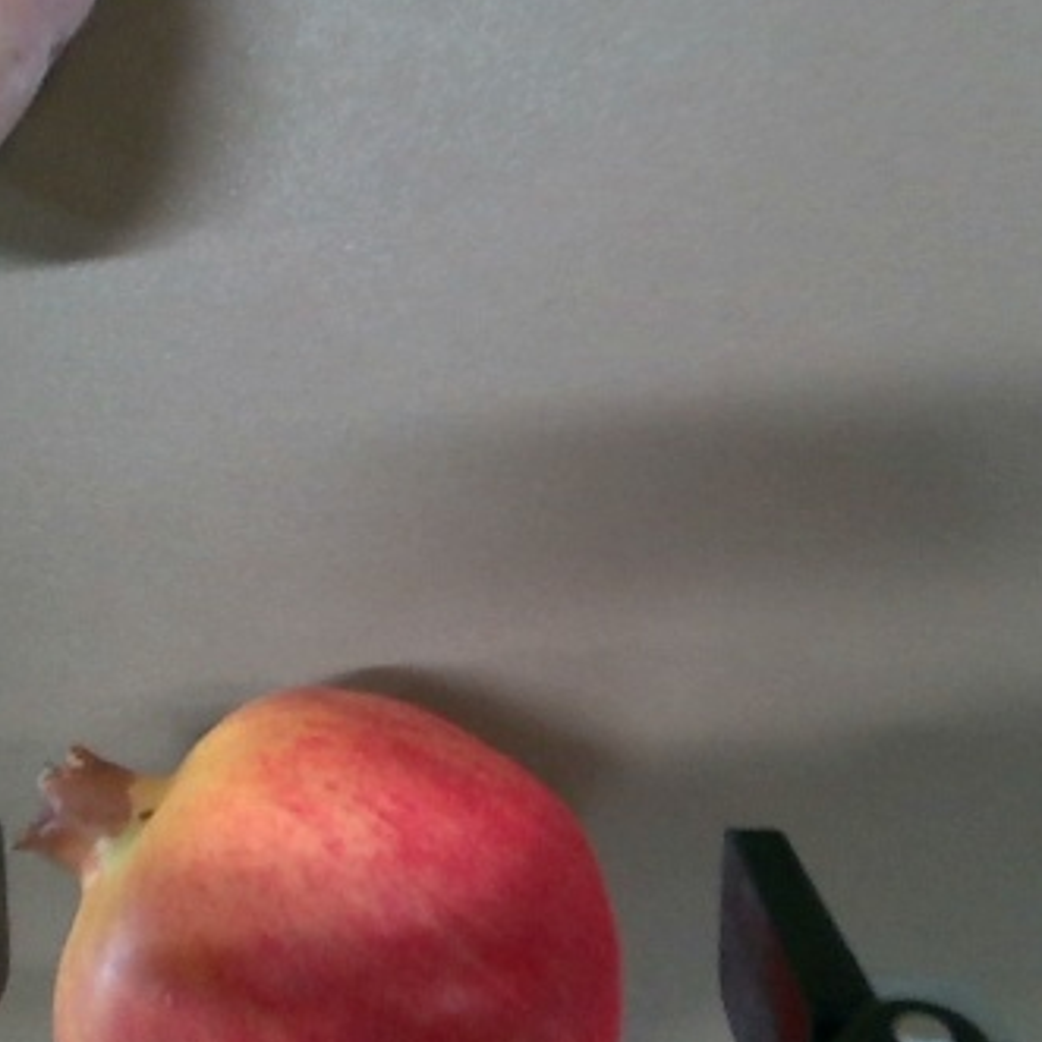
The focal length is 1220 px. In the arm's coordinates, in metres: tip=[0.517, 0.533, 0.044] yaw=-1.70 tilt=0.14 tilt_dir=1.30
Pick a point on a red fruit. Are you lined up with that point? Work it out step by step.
Red fruit: at (338, 958)
Where the gripper would land: (374, 857)
Gap right in the picture: about -0.001 m
Gap up in the picture: about -0.003 m
Picture right, in the arm's axes = (cos(yaw), sin(yaw)) = (cos(-1.70), sin(-1.70)) = (-0.129, -0.992)
Picture up, in the arm's axes = (-sin(yaw), cos(yaw)) = (0.992, -0.129)
Move = gap right * picture right + gap up * picture up = -0.001 * (-0.129, -0.992) + (-0.003) * (0.992, -0.129) = (-0.003, 0.001) m
New position = tip + move = (0.517, 0.533) + (-0.003, 0.001) = (0.514, 0.534) m
Distance to move = sqrt((-0.003)^2 + 0.001^2) = 0.003 m
Lined up (within 0.02 m)? 0.003 < 0.02, so yes
